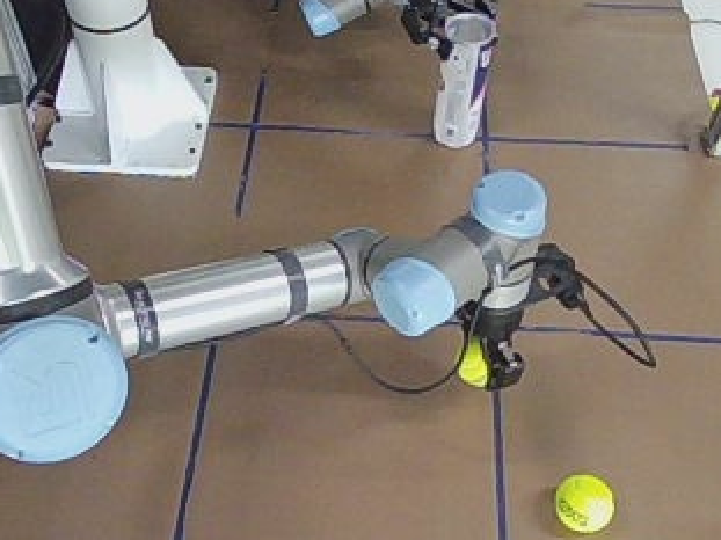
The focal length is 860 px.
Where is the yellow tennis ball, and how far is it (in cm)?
(585, 501), 101.8 cm
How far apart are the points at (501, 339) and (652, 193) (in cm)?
56.2
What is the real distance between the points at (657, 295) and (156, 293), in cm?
79.0
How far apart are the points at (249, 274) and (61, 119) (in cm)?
77.2
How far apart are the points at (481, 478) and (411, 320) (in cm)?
34.8
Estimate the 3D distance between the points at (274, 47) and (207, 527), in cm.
96.5
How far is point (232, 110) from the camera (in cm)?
150.6
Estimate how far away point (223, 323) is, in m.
0.861
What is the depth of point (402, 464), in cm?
111.4
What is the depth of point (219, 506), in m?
1.082
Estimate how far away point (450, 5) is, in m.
1.337
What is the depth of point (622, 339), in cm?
122.4
